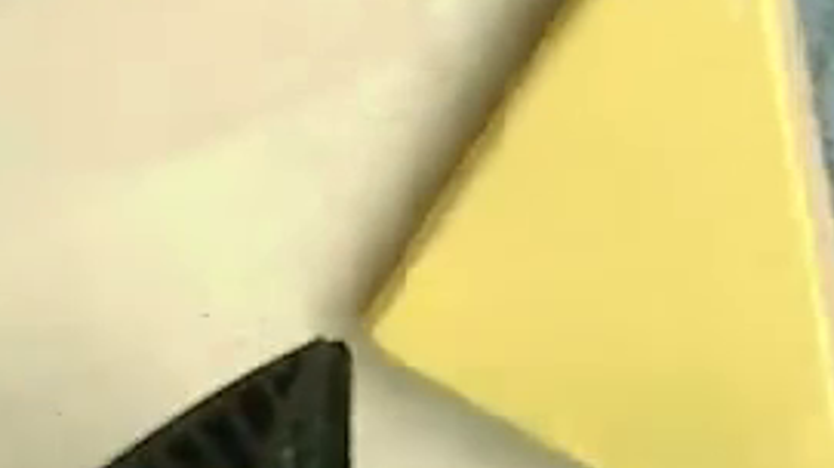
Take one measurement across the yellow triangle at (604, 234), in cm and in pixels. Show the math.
Real size: about 4.6 cm
Endpoints: (401, 265), (814, 203)
Apparent size = sqrt((814 - 401)^2 + (265 - 203)^2) = 418 px
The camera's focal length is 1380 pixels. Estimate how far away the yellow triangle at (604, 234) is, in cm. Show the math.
Distance from the camera = focal length * real size / apparent size = 1380 * 4.6 / 418 = 15.2 cm
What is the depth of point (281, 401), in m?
0.11
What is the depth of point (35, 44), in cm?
14.4
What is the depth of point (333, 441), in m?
0.12
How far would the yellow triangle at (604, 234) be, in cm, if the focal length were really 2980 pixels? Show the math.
Distance from the camera = focal length * real size / apparent size = 2980 * 4.6 / 418 = 32.8 cm
